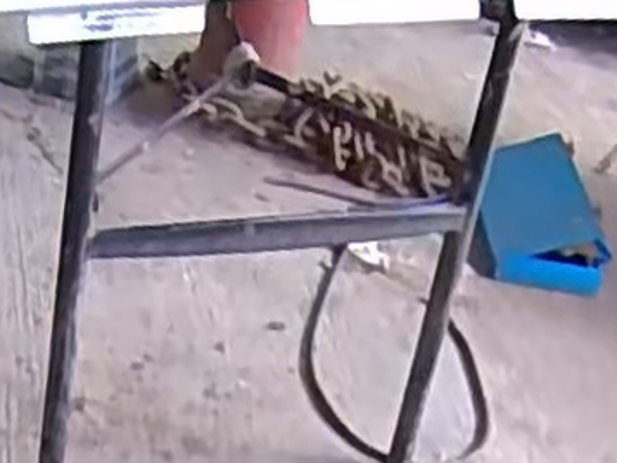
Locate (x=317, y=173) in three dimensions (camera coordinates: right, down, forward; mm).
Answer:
(11, -88, 1830)

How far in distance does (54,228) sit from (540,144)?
0.756 metres

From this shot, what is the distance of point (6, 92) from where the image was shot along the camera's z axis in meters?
1.880

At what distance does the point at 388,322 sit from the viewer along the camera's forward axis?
1.574 m

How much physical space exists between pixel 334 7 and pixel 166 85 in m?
1.091

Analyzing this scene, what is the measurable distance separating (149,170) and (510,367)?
551mm

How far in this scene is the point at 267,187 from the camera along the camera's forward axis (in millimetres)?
1777

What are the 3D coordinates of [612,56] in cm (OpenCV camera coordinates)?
(60.7, -36.0, 253.9)

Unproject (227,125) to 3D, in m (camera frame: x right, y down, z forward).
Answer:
(-0.124, -0.162, 1.821)

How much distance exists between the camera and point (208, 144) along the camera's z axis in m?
1.855

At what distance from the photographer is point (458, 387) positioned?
145.6 cm

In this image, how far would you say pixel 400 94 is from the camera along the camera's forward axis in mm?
2044

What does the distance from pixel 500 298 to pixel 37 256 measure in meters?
0.664

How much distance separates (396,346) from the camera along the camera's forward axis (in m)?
1.512

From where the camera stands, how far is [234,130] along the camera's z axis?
1.835 metres

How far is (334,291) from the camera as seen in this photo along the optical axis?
1.666m

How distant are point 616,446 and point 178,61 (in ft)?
2.982
